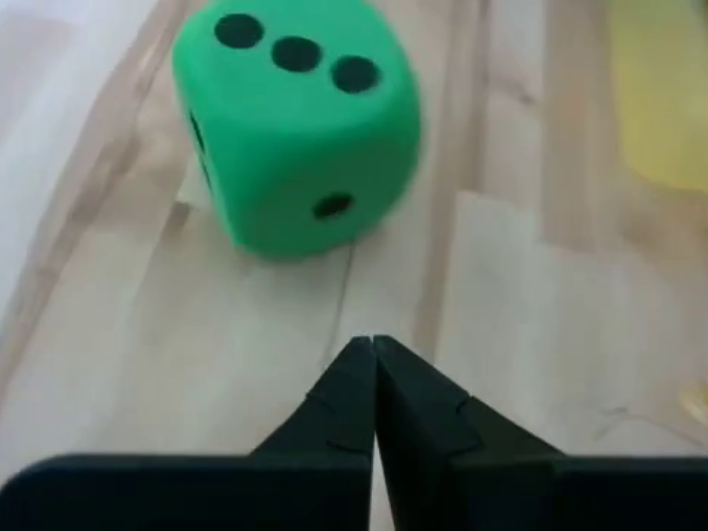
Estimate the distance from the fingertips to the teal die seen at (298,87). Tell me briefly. About 9.3 cm from the teal die seen at (298,87).
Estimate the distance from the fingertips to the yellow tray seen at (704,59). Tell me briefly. About 33.5 cm from the yellow tray seen at (704,59).
